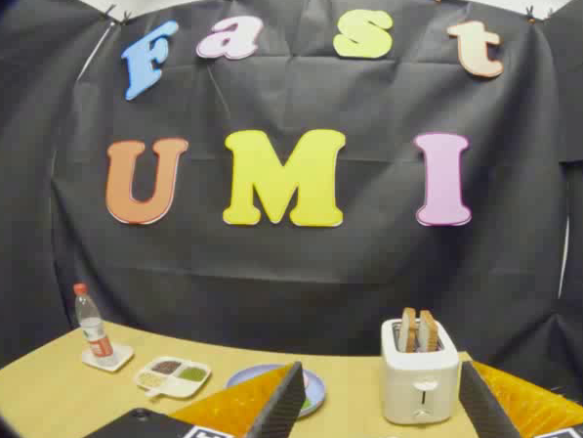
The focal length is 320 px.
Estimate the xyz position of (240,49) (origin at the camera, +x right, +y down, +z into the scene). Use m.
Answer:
(-0.223, -0.648, 0.920)

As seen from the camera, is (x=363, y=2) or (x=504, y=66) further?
(x=363, y=2)

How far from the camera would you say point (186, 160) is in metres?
0.933

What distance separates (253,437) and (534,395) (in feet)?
0.339

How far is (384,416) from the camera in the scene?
0.428 metres

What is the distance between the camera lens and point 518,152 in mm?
728

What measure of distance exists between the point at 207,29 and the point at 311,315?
3.882 ft

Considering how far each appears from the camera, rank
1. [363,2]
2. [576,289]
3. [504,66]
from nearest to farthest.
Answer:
1. [576,289]
2. [504,66]
3. [363,2]

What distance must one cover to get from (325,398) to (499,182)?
800 mm

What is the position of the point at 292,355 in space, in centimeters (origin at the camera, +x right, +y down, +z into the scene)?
(-1.8, 38.2, 71.7)

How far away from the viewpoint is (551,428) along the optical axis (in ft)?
0.162

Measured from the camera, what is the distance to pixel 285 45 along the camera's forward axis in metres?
0.903

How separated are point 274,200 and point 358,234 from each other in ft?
0.842

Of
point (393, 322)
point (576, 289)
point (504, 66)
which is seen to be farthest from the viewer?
point (504, 66)

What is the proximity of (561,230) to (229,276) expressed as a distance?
3.262 ft

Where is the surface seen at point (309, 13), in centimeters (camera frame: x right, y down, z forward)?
(-1.2, -82.8, 88.7)

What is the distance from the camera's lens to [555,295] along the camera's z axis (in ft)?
2.224

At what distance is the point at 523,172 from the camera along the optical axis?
719 mm

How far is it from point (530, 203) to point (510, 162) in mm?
155

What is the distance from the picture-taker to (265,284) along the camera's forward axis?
2.828ft

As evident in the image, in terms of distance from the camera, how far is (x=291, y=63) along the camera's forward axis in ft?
2.949

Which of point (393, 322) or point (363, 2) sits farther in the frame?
point (363, 2)
